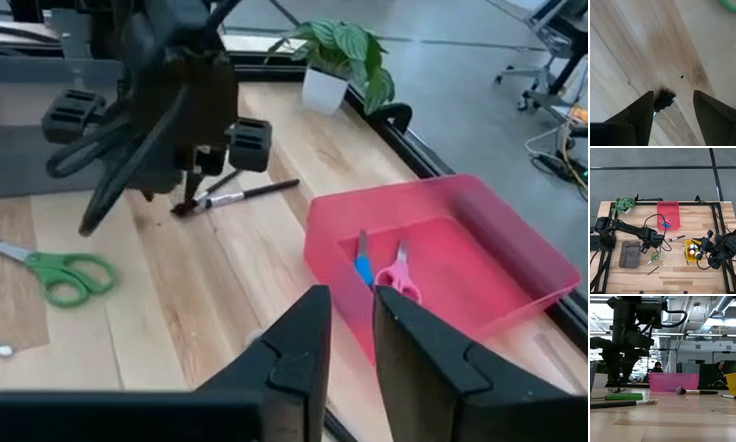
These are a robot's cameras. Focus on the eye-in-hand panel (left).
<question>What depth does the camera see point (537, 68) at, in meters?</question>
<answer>Approximately 3.804 meters.</answer>
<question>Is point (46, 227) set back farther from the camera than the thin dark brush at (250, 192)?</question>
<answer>no</answer>
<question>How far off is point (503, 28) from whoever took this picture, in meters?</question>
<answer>The depth is 4.882 meters.</answer>
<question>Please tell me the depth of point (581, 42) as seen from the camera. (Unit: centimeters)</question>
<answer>I'd say 313.6 centimeters.</answer>
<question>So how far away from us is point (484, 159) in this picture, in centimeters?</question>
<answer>Somewhere near 270.7 centimeters.</answer>
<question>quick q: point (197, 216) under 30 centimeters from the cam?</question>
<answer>no</answer>
